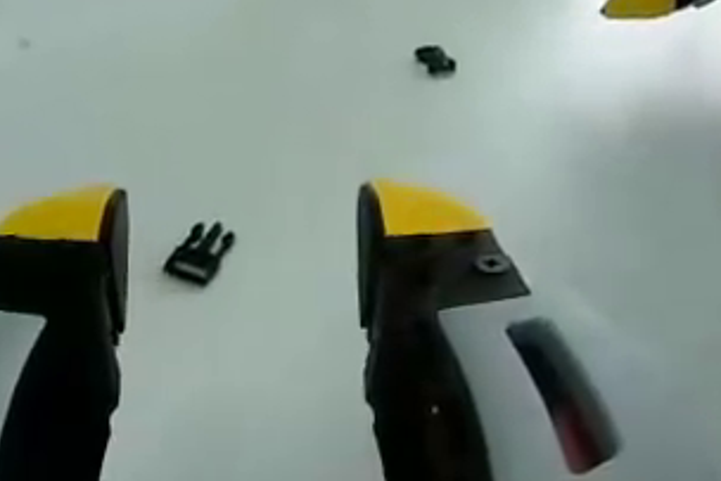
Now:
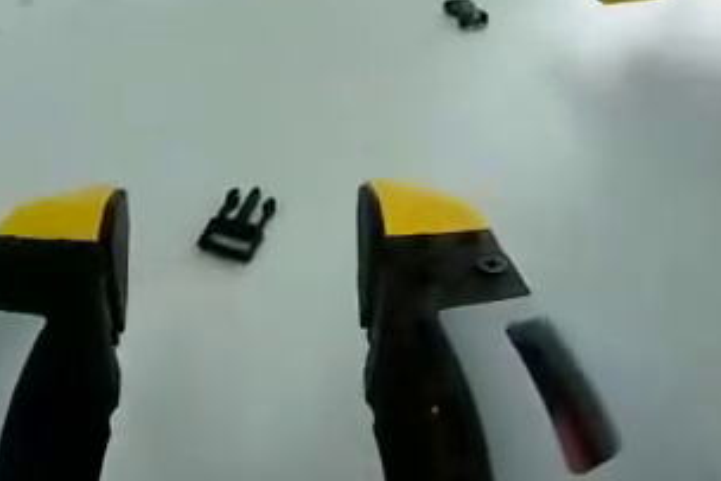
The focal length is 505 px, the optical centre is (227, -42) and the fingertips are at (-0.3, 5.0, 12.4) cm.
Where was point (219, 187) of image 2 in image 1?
[189, 220]
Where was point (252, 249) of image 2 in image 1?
[209, 276]
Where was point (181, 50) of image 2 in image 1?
[169, 90]
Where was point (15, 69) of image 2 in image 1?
[15, 103]
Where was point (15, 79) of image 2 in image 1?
[14, 112]
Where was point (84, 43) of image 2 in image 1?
[79, 81]
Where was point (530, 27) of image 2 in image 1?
[519, 66]
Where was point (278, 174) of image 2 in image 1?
[245, 208]
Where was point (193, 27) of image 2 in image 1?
[182, 67]
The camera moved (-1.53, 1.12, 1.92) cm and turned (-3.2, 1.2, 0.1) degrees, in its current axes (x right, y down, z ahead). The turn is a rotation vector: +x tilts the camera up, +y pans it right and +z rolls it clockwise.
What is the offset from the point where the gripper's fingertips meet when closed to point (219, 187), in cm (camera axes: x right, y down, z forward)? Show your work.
In image 1: (189, 220)
Lens distortion: too large to triangulate
Estimated depth ≈ 18.3 cm
Right of the camera ≈ -0.3 cm
Down from the camera ≈ 9.0 cm
Offset = (right, down, depth) - fingertips = (-0.3, 9.0, 18.3) - (-0.3, 5.0, 12.4) = (0.0, 4.0, 5.9) cm
Between the fingers? no
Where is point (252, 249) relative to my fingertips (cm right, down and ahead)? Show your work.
In image 1: (209, 276)
Lens distortion: too large to triangulate
Estimated depth ≈ 15.1 cm
Right of the camera ≈ 0.8 cm
Down from the camera ≈ 9.9 cm
Offset = (right, down, depth) - fingertips = (0.8, 9.9, 15.1) - (-0.3, 5.0, 12.4) = (1.1, 4.9, 2.7) cm
Between the fingers? no
